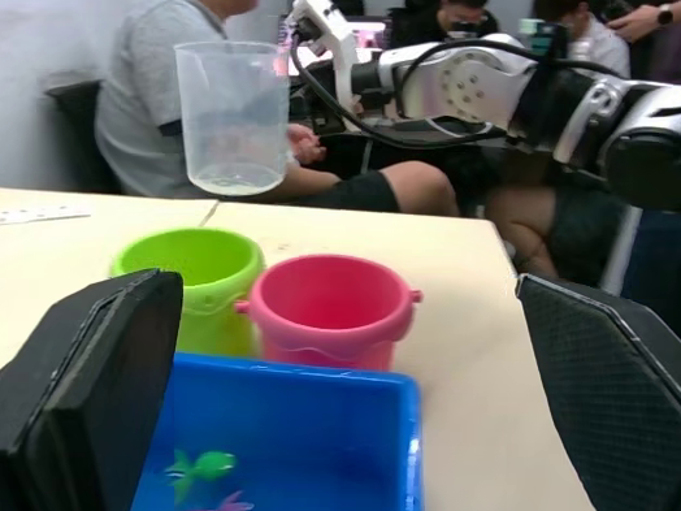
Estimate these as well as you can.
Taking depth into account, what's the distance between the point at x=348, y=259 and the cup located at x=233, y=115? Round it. Around 14cm
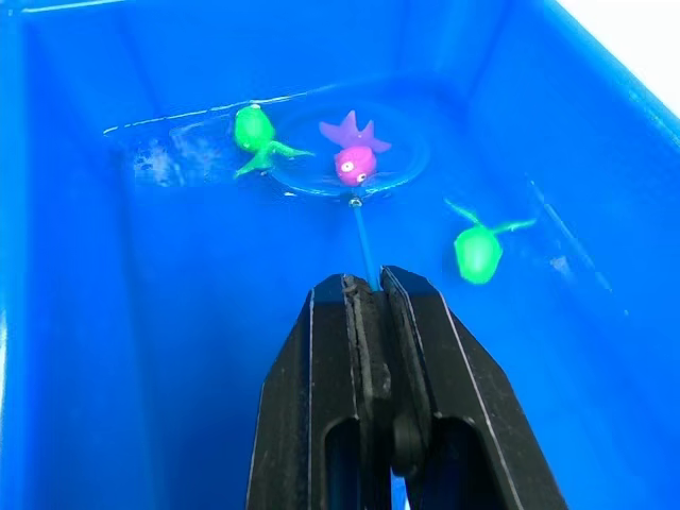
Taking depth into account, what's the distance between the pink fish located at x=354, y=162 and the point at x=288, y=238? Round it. Around 4cm
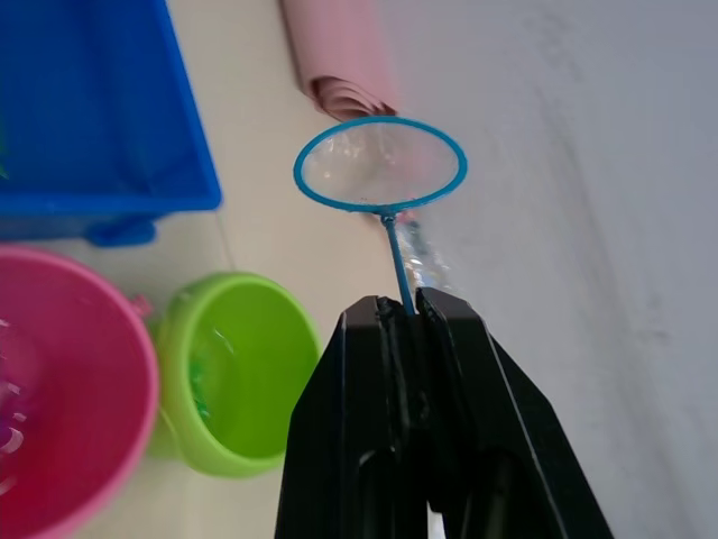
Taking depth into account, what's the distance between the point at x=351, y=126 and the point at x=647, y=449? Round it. Around 59cm
